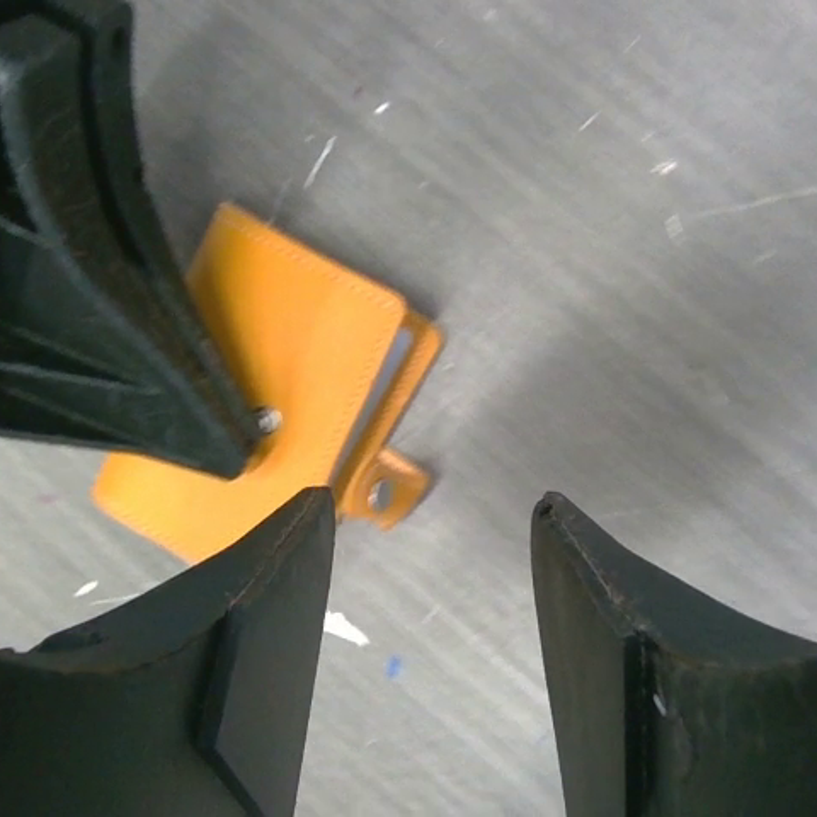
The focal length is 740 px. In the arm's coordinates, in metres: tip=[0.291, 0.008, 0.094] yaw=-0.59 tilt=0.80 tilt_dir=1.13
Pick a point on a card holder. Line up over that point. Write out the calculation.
Card holder: at (322, 339)
Going straight down, the gripper lands at: (470, 451)
Offset right in the image ≈ -0.040 m
Offset up in the image ≈ 0.035 m
Image right, in the arm's axes = (cos(yaw), sin(yaw)) = (cos(-0.59), sin(-0.59)) = (0.831, -0.556)
Image up, in the arm's axes = (-sin(yaw), cos(yaw)) = (0.556, 0.831)
Move = offset right · image right + offset up · image up = -0.040 · (0.831, -0.556) + 0.035 · (0.556, 0.831) = (-0.014, 0.051) m
Target = tip + move = (0.291, 0.008) + (-0.014, 0.051) = (0.277, 0.059) m
Distance to move = √((-0.014)² + 0.051²) = 0.053 m
Lined up before the move (within 0.02 m)? 0.053 ≥ 0.02, so no
